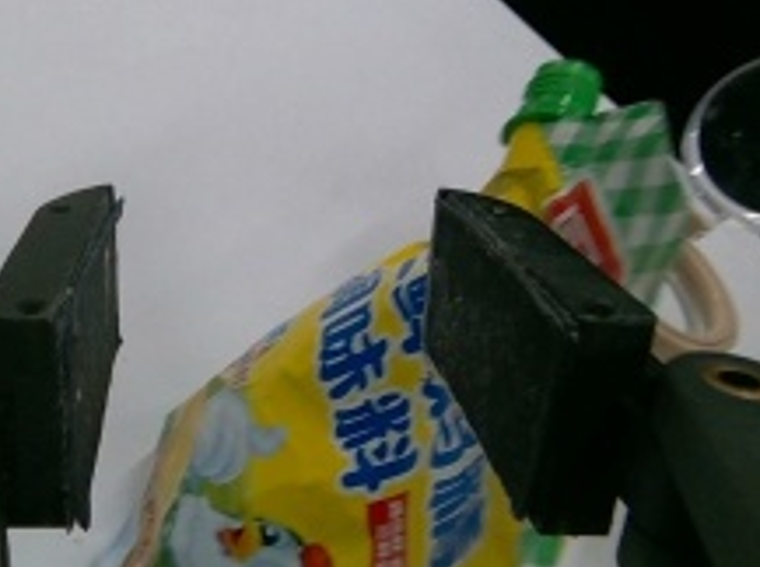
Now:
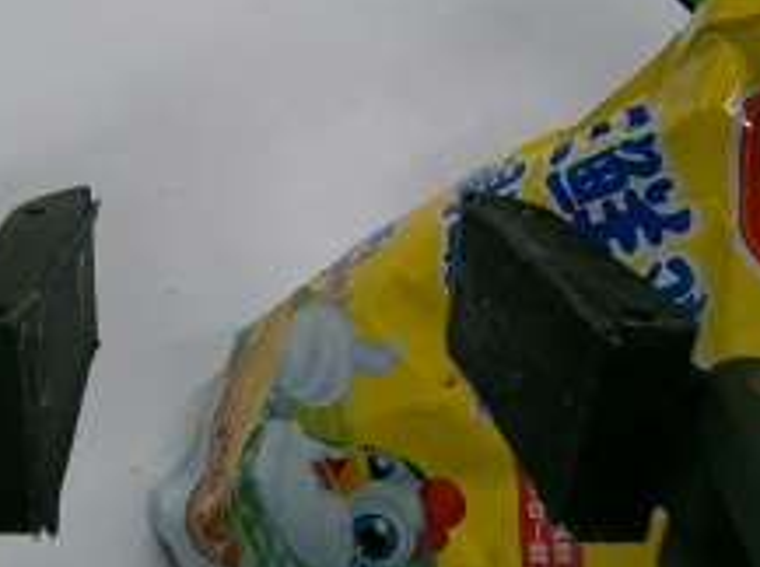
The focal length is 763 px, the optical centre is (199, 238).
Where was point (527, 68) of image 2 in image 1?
[445, 154]
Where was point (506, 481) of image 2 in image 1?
[360, 545]
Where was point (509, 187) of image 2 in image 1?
[367, 296]
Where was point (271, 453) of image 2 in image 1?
[185, 524]
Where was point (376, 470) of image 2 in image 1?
[266, 538]
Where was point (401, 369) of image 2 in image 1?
[284, 451]
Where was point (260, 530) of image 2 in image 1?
out of view
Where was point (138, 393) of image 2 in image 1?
hidden
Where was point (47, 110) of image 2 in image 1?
[0, 214]
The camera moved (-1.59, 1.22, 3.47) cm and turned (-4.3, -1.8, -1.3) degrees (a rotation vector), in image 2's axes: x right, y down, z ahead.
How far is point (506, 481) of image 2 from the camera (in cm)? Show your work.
In image 1: (360, 545)
Lens distortion: small
Without the rotation = (360, 545) rotated by (4.3, 1.8, 1.3) degrees = (374, 486)
Parallax in x = 374 - 506 = -132 px
Pixels from centre = 374 - 199 = 175 px
Depth = (focal length · move right - pixels from centre · move ahead) / parallax = (763 · (-1.59) - 175 · 3.47) / (-132) = (-1213.17 - 607.25) / (-132) = -1820.42 / (-132) = 13.8 cm
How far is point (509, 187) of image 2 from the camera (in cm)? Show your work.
In image 1: (367, 296)
Lens distortion: small
Without the rotation = (367, 296) rotated by (4.3, 1.8, 1.3) degrees = (391, 243)
Parallax in x = 391 - 509 = -118 px
Pixels from centre = 391 - 199 = 192 px
Depth = (focal length · move right - pixels from centre · move ahead) / parallax = (763 · (-1.59) - 192 · 3.47) / (-118) = (-1213.17 - 666.24) / (-118) = -1879.41 / (-118) = 15.9 cm
